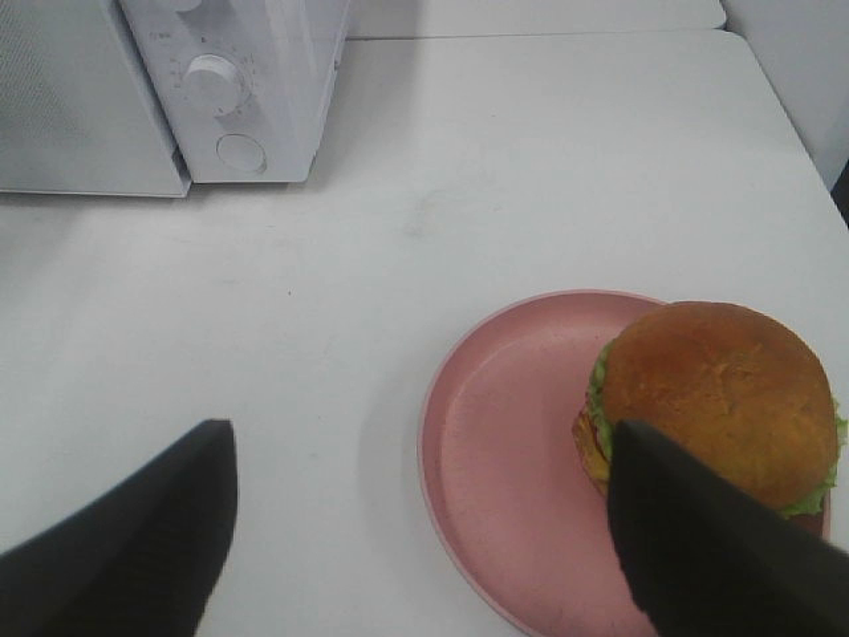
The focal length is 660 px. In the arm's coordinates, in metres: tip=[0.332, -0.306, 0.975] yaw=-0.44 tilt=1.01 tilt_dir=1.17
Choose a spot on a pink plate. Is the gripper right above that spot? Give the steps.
Pink plate: at (511, 453)
Where the gripper would land: below the image
Gap right in the image: about 0.042 m
Gap up in the image: about 0.106 m
Image right, in the arm's axes = (cos(yaw), sin(yaw)) = (cos(-0.44), sin(-0.44)) = (0.905, -0.426)
Image up, in the arm's axes = (-sin(yaw), cos(yaw)) = (0.426, 0.905)
Move = gap right * image right + gap up * image up = 0.042 * (0.905, -0.426) + 0.106 * (0.426, 0.905) = (0.083, 0.078) m
Target = tip + move = (0.332, -0.306) + (0.083, 0.078) = (0.415, -0.228) m
Length of the move = sqrt(0.083^2 + 0.078^2) = 0.114 m
Lined up (within 0.02 m)? 0.114 >= 0.02, so no
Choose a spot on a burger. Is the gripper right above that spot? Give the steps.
Burger: at (717, 385)
Where the gripper would land: below the image
Gap right in the image: about 0.119 m
Gap up in the image: about 0.090 m
Image right, in the arm's axes = (cos(yaw), sin(yaw)) = (cos(-0.44), sin(-0.44)) = (0.905, -0.426)
Image up, in the arm's axes = (-sin(yaw), cos(yaw)) = (0.426, 0.905)
Move = gap right * image right + gap up * image up = 0.119 * (0.905, -0.426) + 0.090 * (0.426, 0.905) = (0.146, 0.031) m
Target = tip + move = (0.332, -0.306) + (0.146, 0.031) = (0.478, -0.275) m
Length of the move = sqrt(0.146^2 + 0.031^2) = 0.149 m
Lined up (within 0.02 m)? 0.149 >= 0.02, so no
